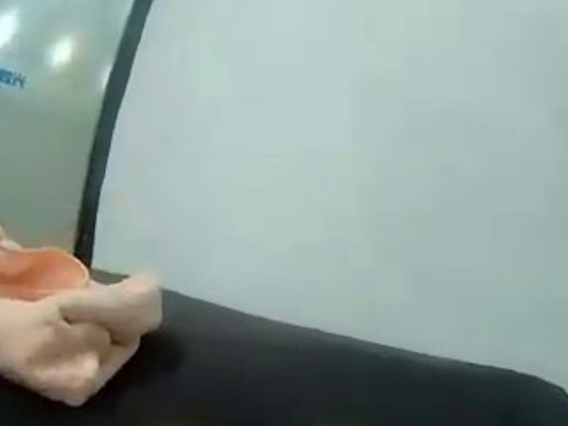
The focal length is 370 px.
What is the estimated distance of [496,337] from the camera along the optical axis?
50.0 cm

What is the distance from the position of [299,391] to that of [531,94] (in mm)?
612

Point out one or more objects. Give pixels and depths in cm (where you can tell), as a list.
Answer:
- dark worktop (405, 395): 30.4 cm
- towel (44, 315)

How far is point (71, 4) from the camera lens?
95.8 cm

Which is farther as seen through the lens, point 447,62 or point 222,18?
point 222,18

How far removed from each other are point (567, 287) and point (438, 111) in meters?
0.371

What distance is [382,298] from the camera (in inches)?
24.20

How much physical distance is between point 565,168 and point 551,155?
3.2 centimetres

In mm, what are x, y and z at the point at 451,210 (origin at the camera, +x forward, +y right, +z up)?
(579, 279, 12)

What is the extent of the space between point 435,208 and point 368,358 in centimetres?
28.0

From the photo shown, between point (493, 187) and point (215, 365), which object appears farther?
point (493, 187)

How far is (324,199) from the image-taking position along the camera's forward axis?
0.704m

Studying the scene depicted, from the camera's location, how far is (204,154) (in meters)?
0.891

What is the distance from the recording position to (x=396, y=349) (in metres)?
0.561

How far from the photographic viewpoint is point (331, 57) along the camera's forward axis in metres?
0.751

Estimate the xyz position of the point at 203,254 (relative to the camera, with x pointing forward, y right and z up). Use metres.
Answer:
(0.843, -0.187, -0.094)

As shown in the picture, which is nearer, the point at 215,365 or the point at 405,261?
the point at 215,365

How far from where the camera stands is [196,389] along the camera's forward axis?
248mm
